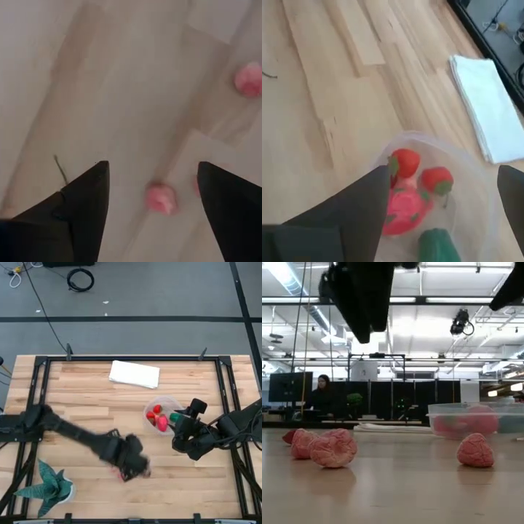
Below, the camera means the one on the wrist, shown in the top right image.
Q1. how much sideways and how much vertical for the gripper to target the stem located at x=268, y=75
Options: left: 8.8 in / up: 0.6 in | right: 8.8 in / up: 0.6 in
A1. left: 8.8 in / up: 0.6 in

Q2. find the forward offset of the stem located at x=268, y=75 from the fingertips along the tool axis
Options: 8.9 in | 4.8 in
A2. 8.9 in

